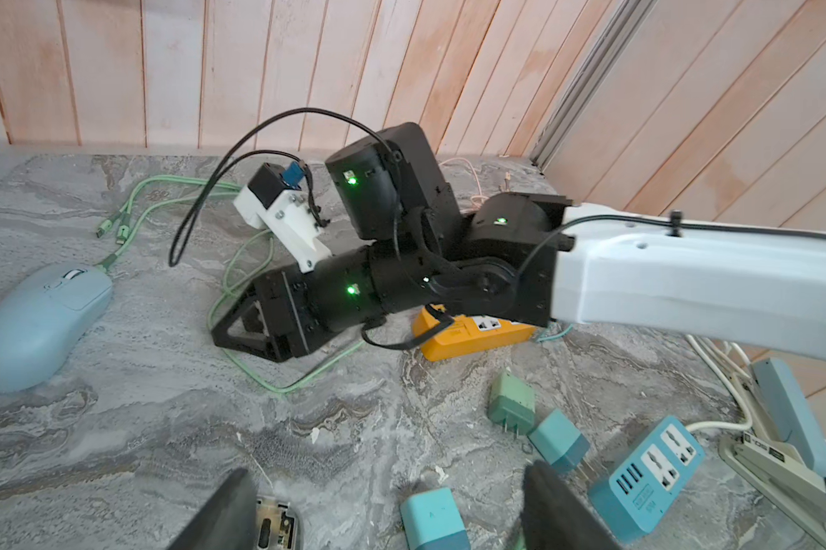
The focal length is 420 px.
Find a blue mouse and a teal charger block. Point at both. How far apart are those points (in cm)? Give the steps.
Blue mouse: pixel (27, 336), depth ≈ 29.9 cm
Teal charger block: pixel (435, 534), depth ≈ 31.1 cm
Gap across the image ≈ 32.3 cm
Depth gap = 31.1 − 29.9 = 1.2 cm
Total distance = √(gap across the image² + depth gap²) = √(32.3² + 1.2²) = 32.3 cm
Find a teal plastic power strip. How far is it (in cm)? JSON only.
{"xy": [631, 497], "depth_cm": 38.6}
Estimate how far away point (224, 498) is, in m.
0.08
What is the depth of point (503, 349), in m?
0.49
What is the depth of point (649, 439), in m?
0.44
